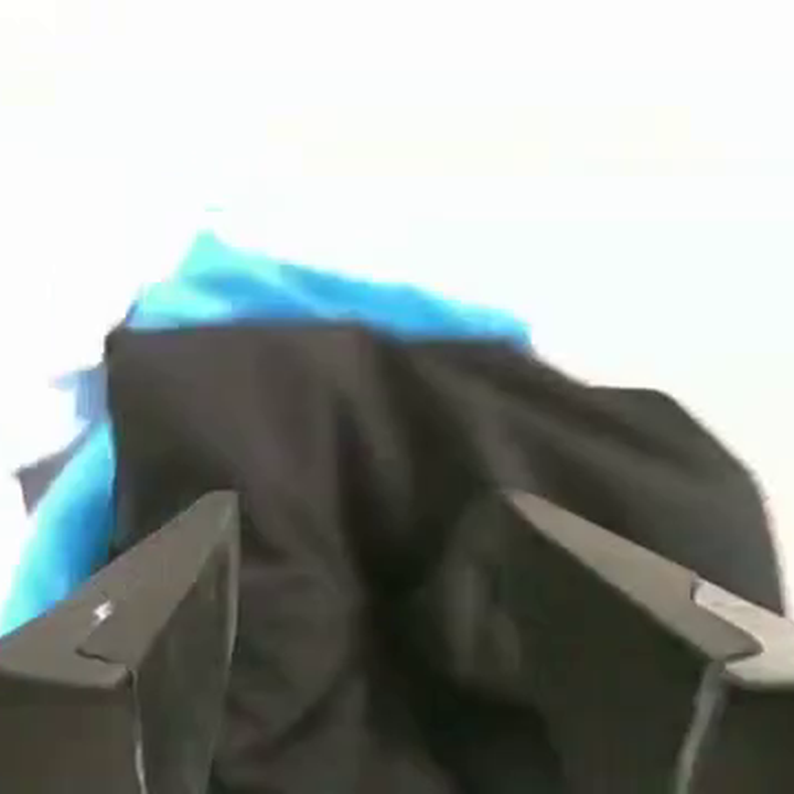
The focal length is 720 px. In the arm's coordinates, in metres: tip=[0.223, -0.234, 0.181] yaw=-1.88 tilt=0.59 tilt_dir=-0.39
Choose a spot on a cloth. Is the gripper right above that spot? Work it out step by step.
Cloth: at (362, 428)
Going straight down, the gripper lands at: (342, 539)
Offset right in the image: about 0.004 m
Offset up in the image: about 0.026 m
Image right, in the arm's axes = (cos(yaw), sin(yaw)) = (cos(-1.88), sin(-1.88)) = (-0.304, -0.953)
Image up, in the arm's axes = (-sin(yaw), cos(yaw)) = (0.953, -0.304)
Move = offset right * image right + offset up * image up = 0.004 * (-0.304, -0.953) + 0.026 * (0.953, -0.304) = (0.024, -0.012) m
Goal = tip + move = (0.223, -0.234) + (0.024, -0.012) = (0.247, -0.246) m
Length of the move = sqrt(0.024^2 + (-0.012)^2) = 0.027 m
Lined up (within 0.02 m)? 0.027 >= 0.02, so no
